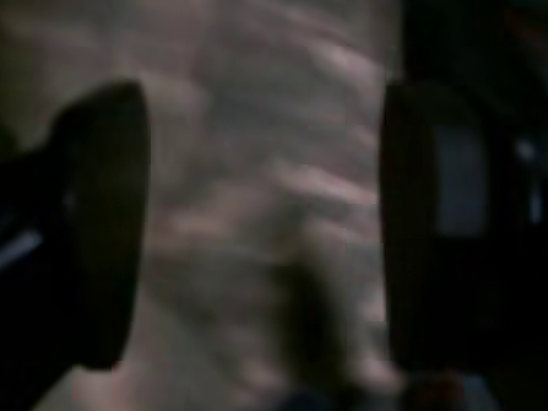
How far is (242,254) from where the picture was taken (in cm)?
22.6

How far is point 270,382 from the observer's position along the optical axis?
0.231 metres

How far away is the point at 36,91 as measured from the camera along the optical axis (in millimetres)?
168

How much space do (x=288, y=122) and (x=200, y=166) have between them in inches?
1.70

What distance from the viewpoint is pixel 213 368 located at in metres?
0.210

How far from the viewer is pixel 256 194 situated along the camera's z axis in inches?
9.04

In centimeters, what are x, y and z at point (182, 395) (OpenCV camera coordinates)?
(-2.7, 5.6, 19.8)

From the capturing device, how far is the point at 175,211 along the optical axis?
204mm

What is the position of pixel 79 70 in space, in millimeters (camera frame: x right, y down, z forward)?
(-52, -36, 178)

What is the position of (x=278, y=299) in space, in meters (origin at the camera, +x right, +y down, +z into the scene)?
(0.002, 0.033, 0.237)

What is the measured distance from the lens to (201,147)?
0.214 m

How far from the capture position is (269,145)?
0.768ft

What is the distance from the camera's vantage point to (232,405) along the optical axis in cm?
21.5
